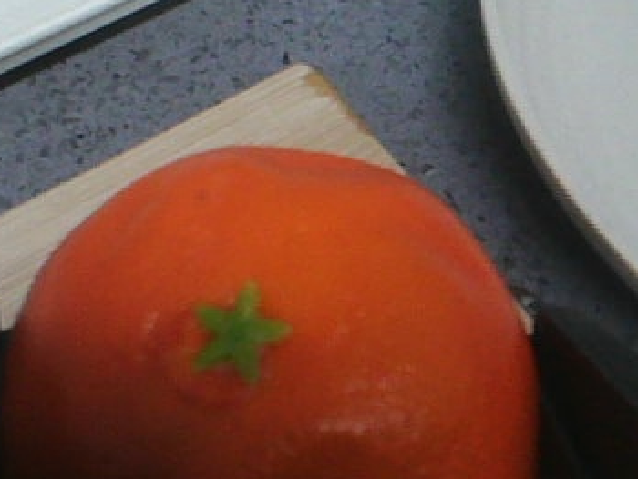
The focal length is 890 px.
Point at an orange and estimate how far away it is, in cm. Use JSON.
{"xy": [270, 394], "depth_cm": 8.9}
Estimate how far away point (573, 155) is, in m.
0.183
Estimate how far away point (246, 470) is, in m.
0.086
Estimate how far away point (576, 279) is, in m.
0.177
